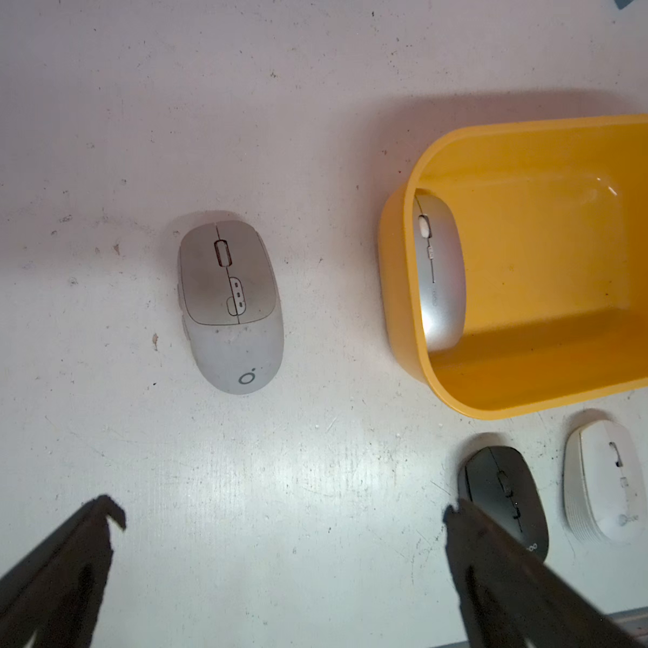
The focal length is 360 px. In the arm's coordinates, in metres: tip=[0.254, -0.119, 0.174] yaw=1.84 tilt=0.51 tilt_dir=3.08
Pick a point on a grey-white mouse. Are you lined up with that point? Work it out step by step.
Grey-white mouse: pixel (233, 305)
Spot straight below the gripper: (235, 398)
Error right in the picture ≈ -0.004 m
Error up in the picture ≈ 0.059 m
Picture right, in the arm's axes = (cos(yaw), sin(yaw)) = (cos(1.84), sin(1.84)) = (-0.266, 0.964)
Picture up, in the arm's axes = (-sin(yaw), cos(yaw)) = (-0.964, -0.266)
Move = error right × picture right + error up × picture up = -0.004 × (-0.266, 0.964) + 0.059 × (-0.964, -0.266) = (-0.056, -0.020) m
Target = tip + move = (0.254, -0.119) + (-0.056, -0.020) = (0.198, -0.139) m
Distance to move = √((-0.056)² + (-0.020)²) = 0.059 m
Lined up (within 0.02 m)? 0.059 ≥ 0.02, so no
